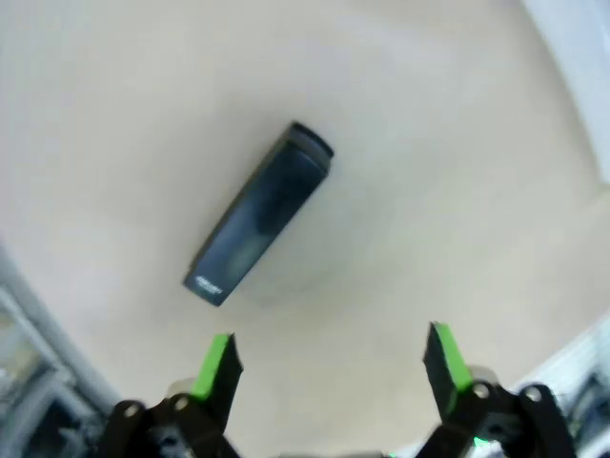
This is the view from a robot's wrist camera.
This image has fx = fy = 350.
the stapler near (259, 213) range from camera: 177 mm
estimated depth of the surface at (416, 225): 232 mm
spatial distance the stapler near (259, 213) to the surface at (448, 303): 170 mm
